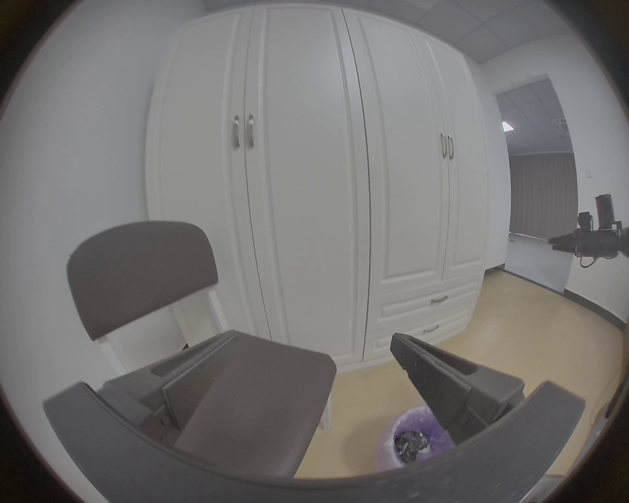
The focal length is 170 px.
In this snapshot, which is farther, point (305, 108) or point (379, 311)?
point (379, 311)

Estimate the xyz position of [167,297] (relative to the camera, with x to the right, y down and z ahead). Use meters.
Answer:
(-0.356, 0.111, 0.325)

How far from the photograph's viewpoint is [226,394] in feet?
0.875

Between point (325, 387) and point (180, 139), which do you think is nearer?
point (325, 387)

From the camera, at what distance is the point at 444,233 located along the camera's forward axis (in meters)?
0.630

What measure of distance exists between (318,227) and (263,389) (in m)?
0.472

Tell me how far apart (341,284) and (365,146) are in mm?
494

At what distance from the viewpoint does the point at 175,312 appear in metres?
0.553

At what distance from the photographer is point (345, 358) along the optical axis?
71.1cm

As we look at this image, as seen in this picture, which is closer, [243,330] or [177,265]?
[177,265]

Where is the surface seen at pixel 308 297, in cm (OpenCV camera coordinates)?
(-2.1, 16.6, 60.8)

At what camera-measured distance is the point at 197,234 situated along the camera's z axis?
0.425 m

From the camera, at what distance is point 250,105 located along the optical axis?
423mm

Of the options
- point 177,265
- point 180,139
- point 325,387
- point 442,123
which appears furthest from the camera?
point 442,123

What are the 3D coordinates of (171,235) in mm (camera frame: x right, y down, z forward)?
(-361, -43, 353)

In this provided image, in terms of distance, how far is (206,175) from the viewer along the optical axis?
46.0 centimetres

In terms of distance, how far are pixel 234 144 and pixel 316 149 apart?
260mm

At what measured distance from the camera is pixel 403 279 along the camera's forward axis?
2.123 feet

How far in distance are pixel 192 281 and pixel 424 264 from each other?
844 millimetres

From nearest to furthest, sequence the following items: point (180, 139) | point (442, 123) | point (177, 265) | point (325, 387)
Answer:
point (325, 387) → point (177, 265) → point (180, 139) → point (442, 123)

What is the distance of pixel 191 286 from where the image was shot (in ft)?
1.288

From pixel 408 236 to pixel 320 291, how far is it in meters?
0.396

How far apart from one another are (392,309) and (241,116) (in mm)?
926
